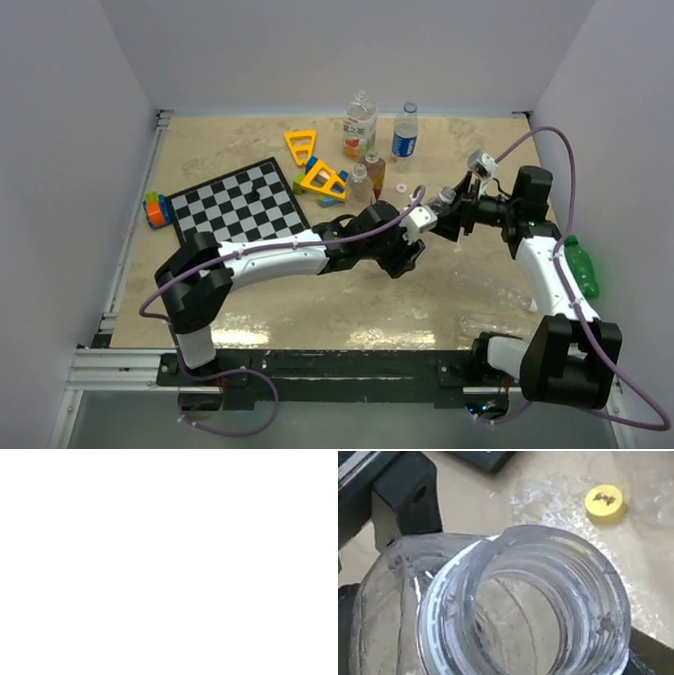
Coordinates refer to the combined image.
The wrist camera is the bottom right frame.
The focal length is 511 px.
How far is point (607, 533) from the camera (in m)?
0.382
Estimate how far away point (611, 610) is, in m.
0.102
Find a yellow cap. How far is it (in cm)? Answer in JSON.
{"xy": [605, 498], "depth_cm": 38.4}
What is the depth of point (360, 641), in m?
0.123
